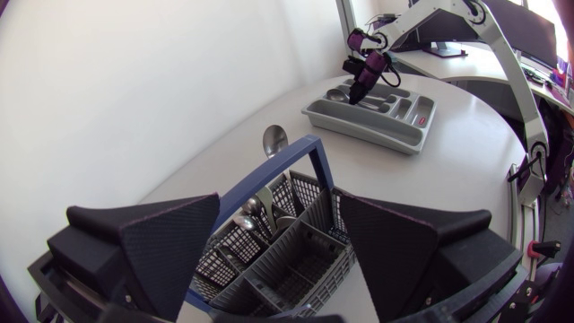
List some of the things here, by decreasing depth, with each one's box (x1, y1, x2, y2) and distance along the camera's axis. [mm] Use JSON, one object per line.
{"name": "metal spoon", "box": [326, 89, 379, 110], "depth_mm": 641}
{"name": "gray cutlery tray", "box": [301, 83, 436, 154], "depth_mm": 449}
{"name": "metal spoon", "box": [263, 125, 304, 214], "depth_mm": 302}
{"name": "metal spoon", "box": [241, 196, 262, 216], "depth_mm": 277}
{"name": "metal spoon", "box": [233, 214, 257, 231], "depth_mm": 252}
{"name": "metal spoon", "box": [276, 215, 297, 231], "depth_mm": 252}
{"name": "gray dishwasher cutlery basket", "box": [187, 135, 356, 317], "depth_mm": 205}

